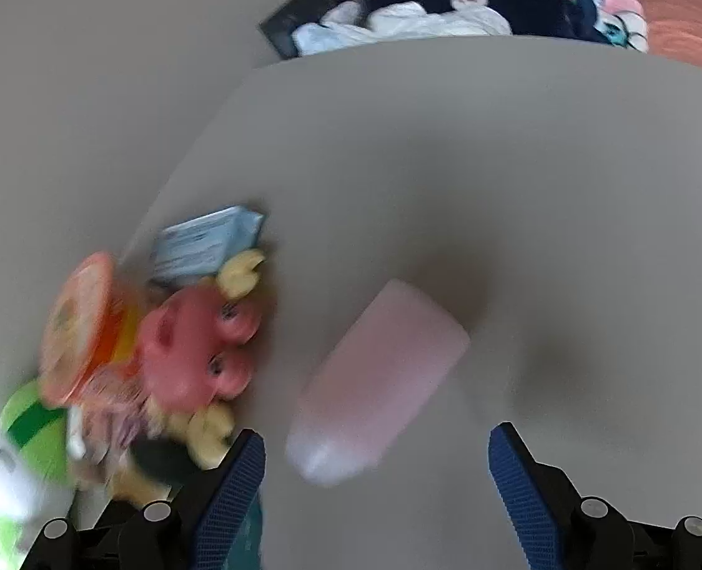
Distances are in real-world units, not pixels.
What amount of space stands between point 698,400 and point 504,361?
8.2cm

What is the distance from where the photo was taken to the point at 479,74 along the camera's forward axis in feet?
0.72

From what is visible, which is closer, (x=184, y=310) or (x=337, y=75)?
(x=184, y=310)

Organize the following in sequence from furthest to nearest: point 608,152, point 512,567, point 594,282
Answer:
1. point 608,152
2. point 594,282
3. point 512,567

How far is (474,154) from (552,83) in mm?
81

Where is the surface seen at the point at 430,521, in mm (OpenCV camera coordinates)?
(28, 85, 119)

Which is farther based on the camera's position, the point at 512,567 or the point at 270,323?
the point at 270,323

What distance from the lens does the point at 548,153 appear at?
6.66 inches

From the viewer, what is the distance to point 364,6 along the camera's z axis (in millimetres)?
424

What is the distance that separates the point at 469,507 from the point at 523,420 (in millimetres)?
37

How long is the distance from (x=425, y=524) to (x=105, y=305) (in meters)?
0.18

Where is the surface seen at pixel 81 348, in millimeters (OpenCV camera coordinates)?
(-140, 27, 162)

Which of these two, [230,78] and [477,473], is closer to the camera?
[477,473]

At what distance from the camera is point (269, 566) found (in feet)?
0.44

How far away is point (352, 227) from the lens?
19.8 centimetres

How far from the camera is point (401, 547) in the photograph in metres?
0.12

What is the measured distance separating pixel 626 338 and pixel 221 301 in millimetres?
176

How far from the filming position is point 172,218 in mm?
294

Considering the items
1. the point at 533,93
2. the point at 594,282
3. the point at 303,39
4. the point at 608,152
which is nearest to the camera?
the point at 594,282

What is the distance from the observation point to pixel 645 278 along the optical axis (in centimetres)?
12.2

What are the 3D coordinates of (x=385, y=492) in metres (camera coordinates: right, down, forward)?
(0.012, 0.079, 0.131)

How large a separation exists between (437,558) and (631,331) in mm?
113

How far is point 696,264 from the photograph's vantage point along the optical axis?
113mm
